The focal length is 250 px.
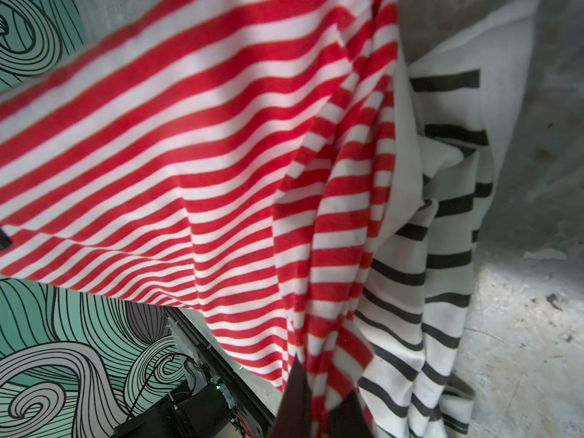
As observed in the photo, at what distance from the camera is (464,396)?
0.372 ft

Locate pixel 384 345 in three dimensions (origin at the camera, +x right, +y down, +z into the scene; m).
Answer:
(0.045, 0.058, 0.117)

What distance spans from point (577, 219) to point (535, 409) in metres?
0.079

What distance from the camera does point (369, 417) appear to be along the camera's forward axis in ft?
0.436

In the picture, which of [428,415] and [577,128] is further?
[428,415]

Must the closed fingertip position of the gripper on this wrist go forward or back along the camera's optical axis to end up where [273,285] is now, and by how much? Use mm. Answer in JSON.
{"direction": "forward", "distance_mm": 41}

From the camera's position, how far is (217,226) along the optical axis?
0.116 m

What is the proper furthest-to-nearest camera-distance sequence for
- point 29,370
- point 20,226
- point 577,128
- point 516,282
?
point 29,370, point 20,226, point 516,282, point 577,128

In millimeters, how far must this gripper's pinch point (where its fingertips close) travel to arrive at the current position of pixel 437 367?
60

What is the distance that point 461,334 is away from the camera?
0.109m

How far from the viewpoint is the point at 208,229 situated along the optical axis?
0.385 feet

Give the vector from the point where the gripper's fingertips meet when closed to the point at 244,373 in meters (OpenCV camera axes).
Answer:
(-0.072, 0.146, 0.246)

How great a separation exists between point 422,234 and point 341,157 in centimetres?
4.4

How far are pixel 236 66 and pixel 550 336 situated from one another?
0.465ft

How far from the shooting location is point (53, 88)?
7.8 cm

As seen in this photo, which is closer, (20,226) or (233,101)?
(233,101)

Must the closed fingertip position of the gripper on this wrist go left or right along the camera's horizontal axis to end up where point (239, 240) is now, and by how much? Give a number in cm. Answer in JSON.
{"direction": "left", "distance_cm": 3.4}

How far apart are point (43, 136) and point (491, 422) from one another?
8.30 inches

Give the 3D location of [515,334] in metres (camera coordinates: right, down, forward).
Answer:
(0.091, 0.044, 0.093)

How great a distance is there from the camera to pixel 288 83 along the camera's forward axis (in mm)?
79

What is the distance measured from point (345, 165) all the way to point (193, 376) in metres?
0.503

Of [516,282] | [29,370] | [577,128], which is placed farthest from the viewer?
[29,370]

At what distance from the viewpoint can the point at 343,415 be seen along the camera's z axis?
6.1 cm

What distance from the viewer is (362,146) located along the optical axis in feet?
0.243

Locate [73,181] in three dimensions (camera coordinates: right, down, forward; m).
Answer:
(-0.082, -0.013, 0.100)

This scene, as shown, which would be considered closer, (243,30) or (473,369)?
(243,30)

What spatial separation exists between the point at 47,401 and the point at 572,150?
0.802 metres
